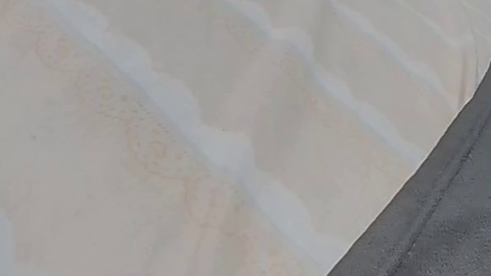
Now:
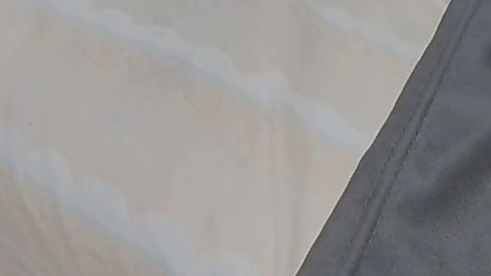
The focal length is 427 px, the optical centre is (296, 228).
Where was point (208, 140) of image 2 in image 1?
[132, 196]
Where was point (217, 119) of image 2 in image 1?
[153, 173]
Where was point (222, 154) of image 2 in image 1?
[143, 218]
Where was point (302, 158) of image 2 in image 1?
[237, 251]
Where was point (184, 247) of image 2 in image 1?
out of view
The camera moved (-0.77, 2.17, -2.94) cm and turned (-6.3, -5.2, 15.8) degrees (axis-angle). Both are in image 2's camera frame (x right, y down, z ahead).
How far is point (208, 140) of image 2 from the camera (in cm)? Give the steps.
In image 1: (132, 196)
Lens distortion: too large to triangulate
Estimated depth: about 15.5 cm
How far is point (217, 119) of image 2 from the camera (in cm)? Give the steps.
In image 1: (153, 173)
Lens distortion: too large to triangulate
Estimated depth: about 16.0 cm
